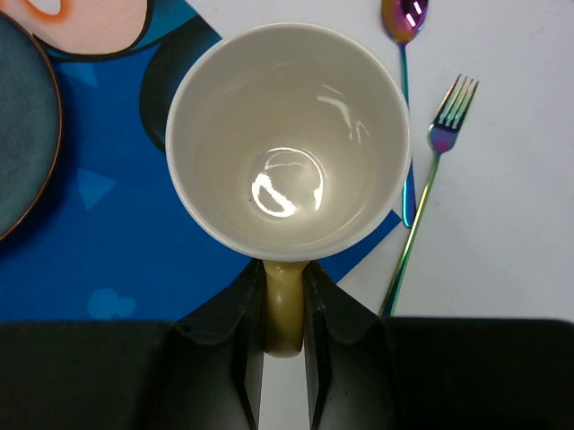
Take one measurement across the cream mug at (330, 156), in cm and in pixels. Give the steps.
Real size ≈ 7.4 cm
Endpoints: (204, 228), (407, 113)
Apparent size = √((407 − 204)² + (228 − 113)²) = 233 px
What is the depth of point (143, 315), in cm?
26.5
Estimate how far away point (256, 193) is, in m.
0.148
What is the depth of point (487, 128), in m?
0.291
